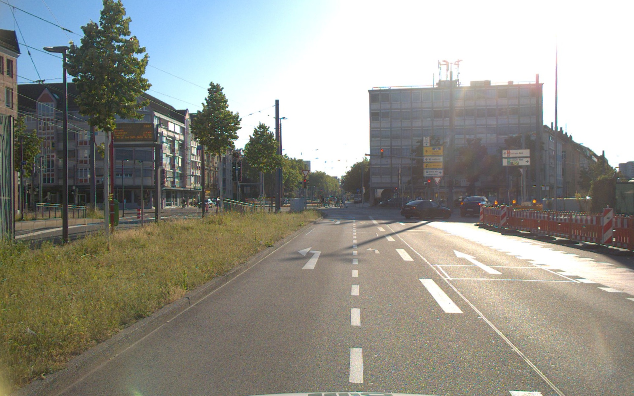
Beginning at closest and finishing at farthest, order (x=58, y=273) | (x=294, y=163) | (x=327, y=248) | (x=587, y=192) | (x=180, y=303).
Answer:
(x=180, y=303) < (x=58, y=273) < (x=327, y=248) < (x=587, y=192) < (x=294, y=163)

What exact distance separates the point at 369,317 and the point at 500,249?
35.7ft

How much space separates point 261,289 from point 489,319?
3671mm

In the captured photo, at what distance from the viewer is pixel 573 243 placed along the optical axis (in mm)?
18927

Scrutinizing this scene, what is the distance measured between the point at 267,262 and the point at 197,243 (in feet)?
9.72

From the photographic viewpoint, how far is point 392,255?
1433 centimetres

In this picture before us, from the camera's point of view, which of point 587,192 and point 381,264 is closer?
point 381,264

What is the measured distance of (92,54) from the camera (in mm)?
10854

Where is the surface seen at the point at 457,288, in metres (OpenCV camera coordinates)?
(2.35, 1.54, 9.23)

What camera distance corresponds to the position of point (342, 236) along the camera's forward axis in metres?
20.8

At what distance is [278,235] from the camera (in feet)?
59.0

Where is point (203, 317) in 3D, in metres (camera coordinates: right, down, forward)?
(-1.50, 1.49, 6.75)

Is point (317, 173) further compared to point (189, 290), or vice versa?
point (317, 173)

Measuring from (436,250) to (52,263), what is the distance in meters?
10.2

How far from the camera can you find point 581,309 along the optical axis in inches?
296

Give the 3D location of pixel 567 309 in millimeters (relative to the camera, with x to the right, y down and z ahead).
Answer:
(3471, 1539, 7538)

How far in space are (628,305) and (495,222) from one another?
22344mm

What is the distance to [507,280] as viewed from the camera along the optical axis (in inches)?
401

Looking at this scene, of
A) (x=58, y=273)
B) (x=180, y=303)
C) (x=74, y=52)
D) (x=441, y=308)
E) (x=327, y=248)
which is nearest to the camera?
(x=180, y=303)

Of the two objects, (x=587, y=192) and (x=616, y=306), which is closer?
(x=616, y=306)

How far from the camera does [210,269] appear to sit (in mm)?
9795

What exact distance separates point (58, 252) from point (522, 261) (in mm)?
10525

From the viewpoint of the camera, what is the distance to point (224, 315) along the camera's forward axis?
22.6 ft
